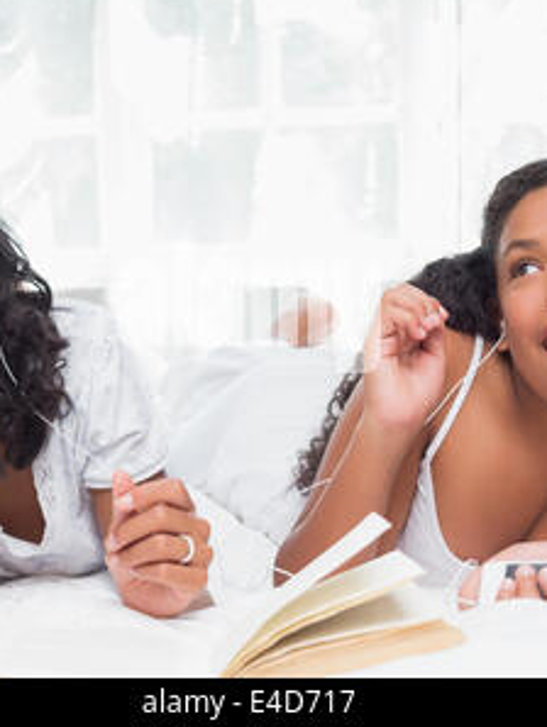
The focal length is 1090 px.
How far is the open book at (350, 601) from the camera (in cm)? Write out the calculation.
Endpoints: (225, 677), (402, 554)
Physical span ≈ 15.9 cm
Span in the image = √((402 - 225)² + (677 - 554)²) = 216 px
Distance from the camera = focal length · physical span / span in the image = 1090 · 15.9 / 216 = 80.2 cm
